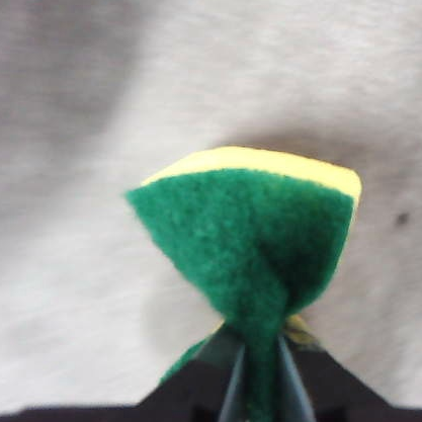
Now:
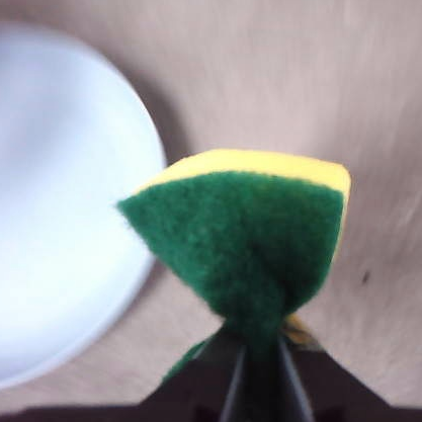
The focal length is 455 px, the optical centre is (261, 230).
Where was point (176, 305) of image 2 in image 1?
[85, 241]
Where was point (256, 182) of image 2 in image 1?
moved
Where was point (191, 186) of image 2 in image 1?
moved
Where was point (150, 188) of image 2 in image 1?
moved
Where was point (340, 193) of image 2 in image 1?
moved
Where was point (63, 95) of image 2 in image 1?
out of view
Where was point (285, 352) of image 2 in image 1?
on the gripper
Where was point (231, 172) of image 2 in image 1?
moved
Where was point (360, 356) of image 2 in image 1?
[361, 352]
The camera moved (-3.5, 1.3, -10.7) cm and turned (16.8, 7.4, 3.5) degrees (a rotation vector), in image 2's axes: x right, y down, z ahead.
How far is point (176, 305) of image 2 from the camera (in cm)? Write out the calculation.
Same point in image 1: (85, 241)
Lens distortion: small
Corrected for the turn = (85, 241) rotated by (-16.8, -7.4, -3.5) degrees = (6, 399)
Disparity in x = 6 - 176 = -170 px
Pixels from centre = 6 - 261 = -255 px
Depth = (focal length * move right - pixels from centre * move ahead) / disparity = (455 * (-3.5) - (-255) * (-10.7)) / (-170) = (-1592.5 - 2728.5) / (-170) = -4321 / (-170) = 25.4 cm
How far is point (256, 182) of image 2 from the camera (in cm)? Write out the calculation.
Same point in image 1: it moved, so can't triangulate
Depth by eye ≈ 11.0 cm
